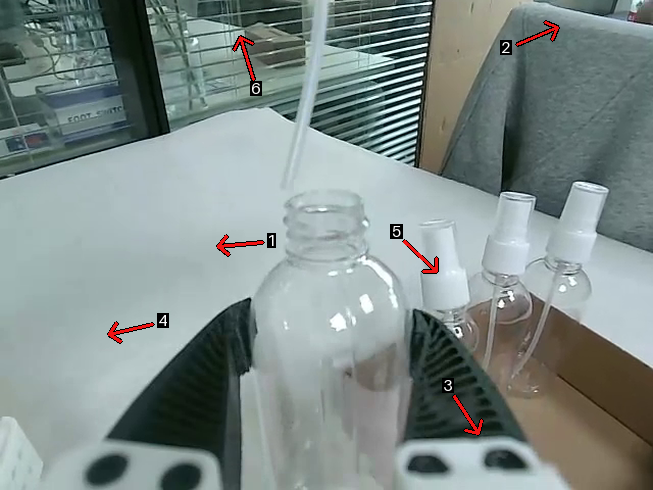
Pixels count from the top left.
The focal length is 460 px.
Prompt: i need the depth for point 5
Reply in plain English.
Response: Relative to the camera, point 5 sits at a depth of 0.235 m.

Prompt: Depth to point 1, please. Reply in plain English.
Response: From where the picture was taken, point 1 is about 0.503 m away.

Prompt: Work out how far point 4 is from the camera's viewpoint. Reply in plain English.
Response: From the viewpoint of this photo, point 4 is 0.395 m away.

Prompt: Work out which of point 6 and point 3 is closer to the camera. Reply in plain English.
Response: Between point 6 and point 3, the one more in the foreground is point 3.

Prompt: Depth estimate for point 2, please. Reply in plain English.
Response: From the viewpoint of this photo, point 2 is 0.528 m away.

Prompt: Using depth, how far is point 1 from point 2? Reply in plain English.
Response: The segment joining point 1 and point 2 has a length of 0.459 m.

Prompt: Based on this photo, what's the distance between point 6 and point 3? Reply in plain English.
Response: The actual distance between point 6 and point 3 is close to 0.939 m.

